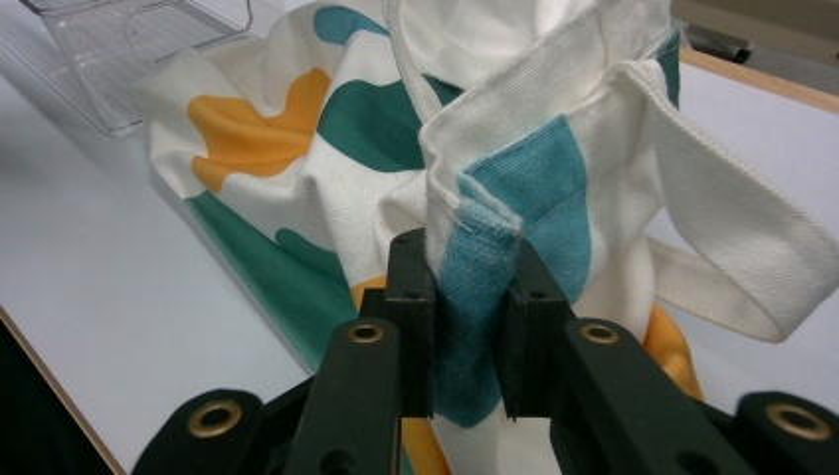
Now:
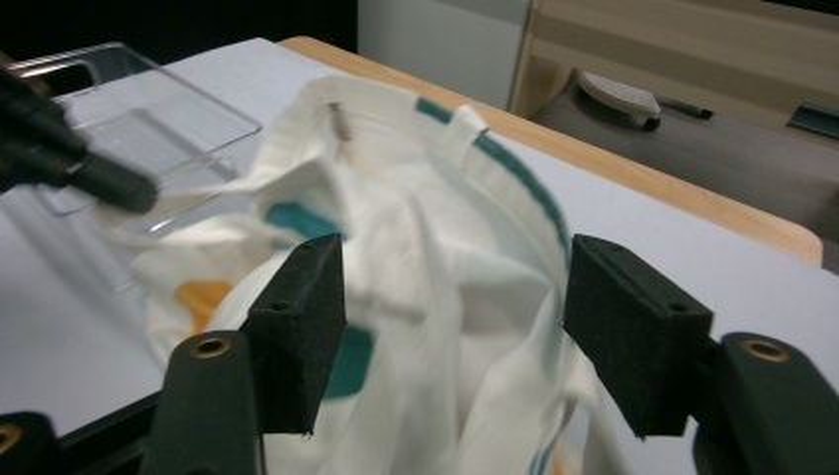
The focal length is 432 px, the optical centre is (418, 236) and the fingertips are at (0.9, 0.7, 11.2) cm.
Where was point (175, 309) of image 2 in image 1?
[185, 130]
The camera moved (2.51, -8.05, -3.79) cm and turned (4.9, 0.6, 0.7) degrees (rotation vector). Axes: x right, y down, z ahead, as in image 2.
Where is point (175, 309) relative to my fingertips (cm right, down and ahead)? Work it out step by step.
Same point in image 1: (185, 130)
Lens distortion: small
With the camera's turn undone = (185, 130) rotated by (-4.9, -0.6, -0.7) degrees = (182, 171)
Parallax in y = 171 - 309 = -138 px
Pixels from centre = 171 - 236 = -65 px
Depth = (focal length * move down - pixels from centre * move ahead) / parallax = (432 * (-8.05) - (-65) * (-3.79)) / (-138) = (-3477.6 - 246.35) / (-138) = -3723.95 / (-138) = 27.0 cm
Right of the camera ~ -15.4 cm
Down from the camera ~ 4.6 cm
From the fingertips = (right, down, depth) - fingertips = (-15.4, 4.6, 27.0) - (0.9, 0.7, 11.2) = (-16.3, 3.9, 15.8) cm
Would closing now pinch that exact spot? no
